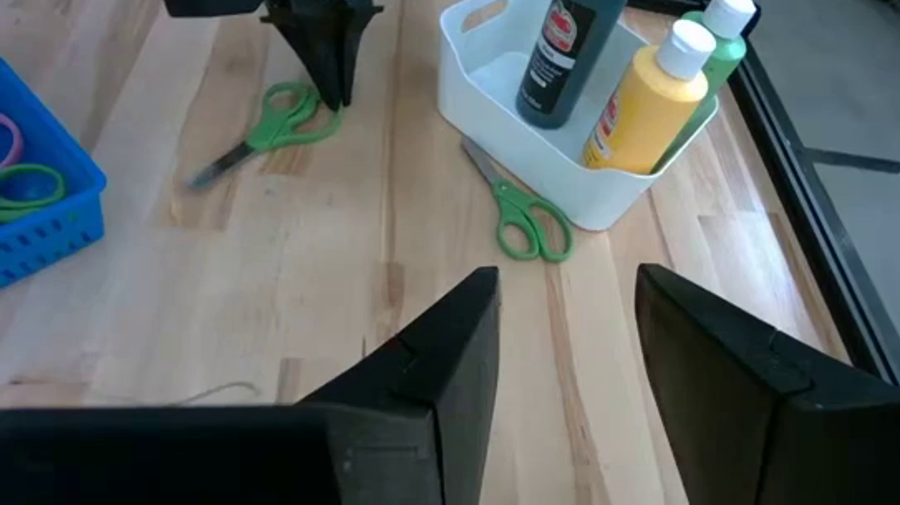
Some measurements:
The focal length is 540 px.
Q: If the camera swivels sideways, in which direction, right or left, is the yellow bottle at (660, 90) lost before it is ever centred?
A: Left
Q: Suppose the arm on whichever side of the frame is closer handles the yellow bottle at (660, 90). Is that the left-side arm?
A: No
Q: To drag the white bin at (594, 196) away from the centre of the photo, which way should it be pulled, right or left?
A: Right
